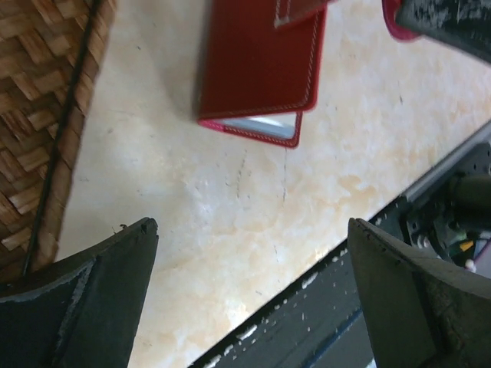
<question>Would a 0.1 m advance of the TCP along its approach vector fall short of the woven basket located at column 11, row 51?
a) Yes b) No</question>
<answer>b)</answer>
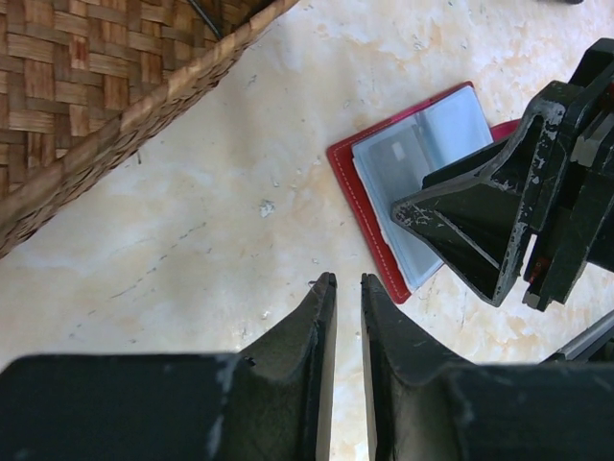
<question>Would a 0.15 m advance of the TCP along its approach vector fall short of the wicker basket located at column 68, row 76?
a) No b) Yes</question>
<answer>a)</answer>
